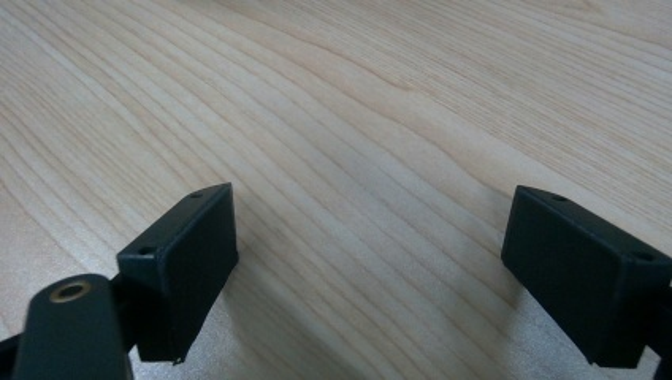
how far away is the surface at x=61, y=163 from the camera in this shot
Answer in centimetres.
approximately 11.7 centimetres
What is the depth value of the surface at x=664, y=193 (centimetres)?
approximately 11.3 centimetres
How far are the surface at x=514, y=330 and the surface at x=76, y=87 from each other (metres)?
approximately 0.173 metres
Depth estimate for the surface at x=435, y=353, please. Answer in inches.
approximately 3.5 inches
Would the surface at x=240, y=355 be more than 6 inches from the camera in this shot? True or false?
false
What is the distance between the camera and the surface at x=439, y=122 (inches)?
approximately 5.0 inches
